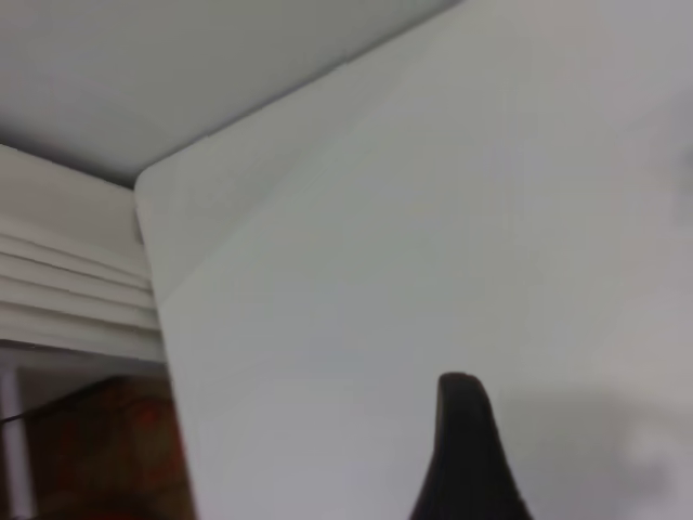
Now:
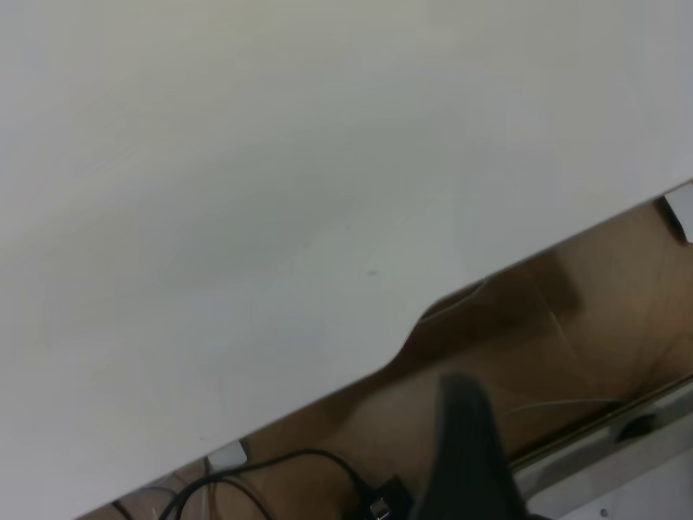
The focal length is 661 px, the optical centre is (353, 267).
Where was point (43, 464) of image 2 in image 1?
out of view
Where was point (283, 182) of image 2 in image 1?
[583, 451]
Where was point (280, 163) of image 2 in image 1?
[582, 433]
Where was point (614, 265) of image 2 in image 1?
out of view
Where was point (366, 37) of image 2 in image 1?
[663, 327]
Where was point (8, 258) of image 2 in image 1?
[373, 481]
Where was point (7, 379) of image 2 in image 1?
out of view
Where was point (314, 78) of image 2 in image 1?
[614, 361]
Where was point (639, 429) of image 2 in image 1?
out of view
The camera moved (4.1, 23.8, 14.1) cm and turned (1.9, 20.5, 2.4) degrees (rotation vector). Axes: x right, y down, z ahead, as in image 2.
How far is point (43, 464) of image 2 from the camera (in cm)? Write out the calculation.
In image 1: out of view, so can't triangulate
Estimated depth ≈ 43.3 cm
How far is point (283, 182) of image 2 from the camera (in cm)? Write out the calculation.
In image 1: (583, 451)
Lens distortion: small
Without the rotation = (583, 451) rotated by (-1.9, -20.5, -2.4) degrees = (346, 459)
Shift in y = 459 - 182 = 277 px
Pixels from centre = 459 - 267 = 192 px
Depth = (focal length · move down - pixels from centre · move ahead) / shift = (661 · 23.8 - 192 · 14.1) / 277 = (15731.8 - 2707.2) / 277 = 13024.6 / 277 = 47.0 cm
